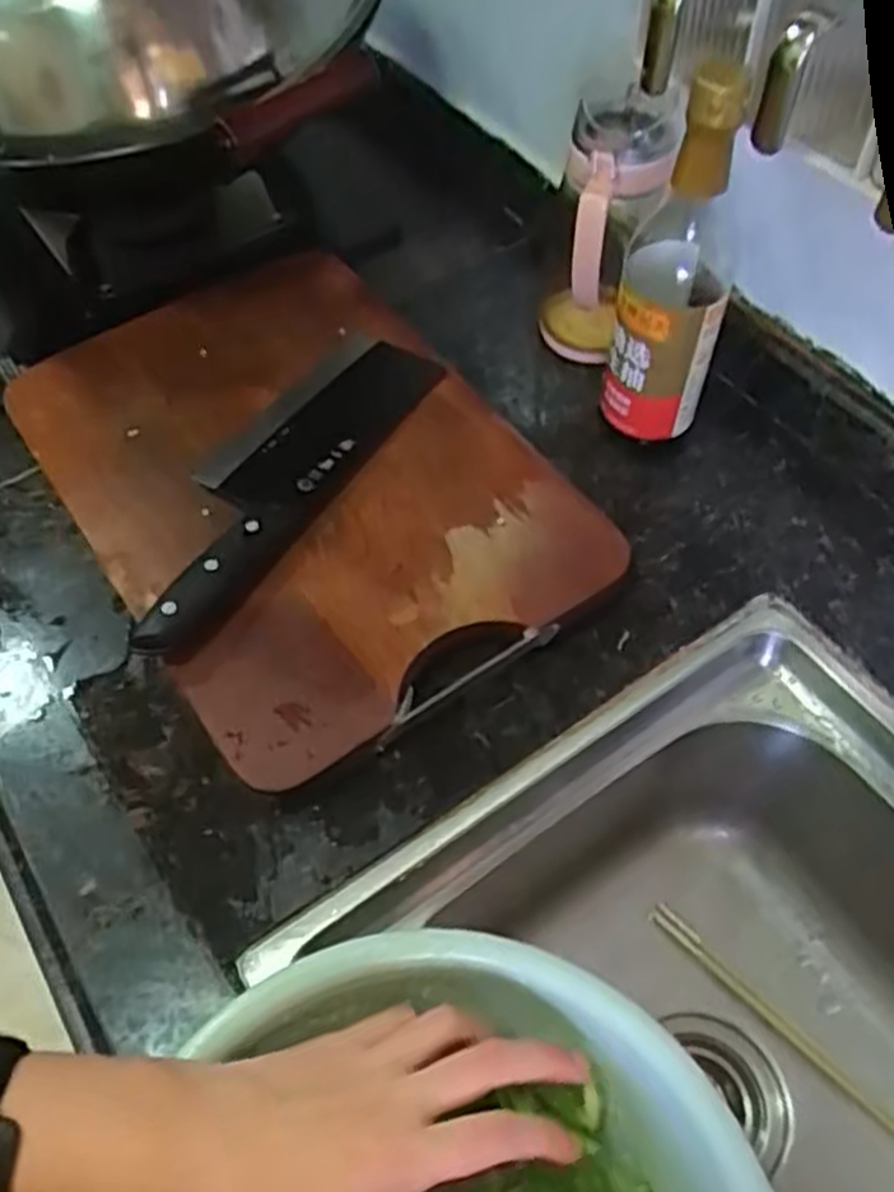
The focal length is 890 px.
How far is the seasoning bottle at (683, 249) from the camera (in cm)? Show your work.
Endpoints: (721, 57), (642, 442)
True span ≈ 24.2 cm
Apparent span = √((721 − 642)² + (442 − 57)²) = 393 px
Depth = focal length × true span / apparent span = 890 × 24.2 / 393 = 54.8 cm
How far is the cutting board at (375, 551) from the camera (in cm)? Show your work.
Endpoints: (126, 321), (380, 736)
True span ≈ 32.1 cm
Apparent span = √((380 − 126)² + (736 − 321)²) = 487 px
Depth = focal length × true span / apparent span = 890 × 32.1 / 487 = 58.7 cm
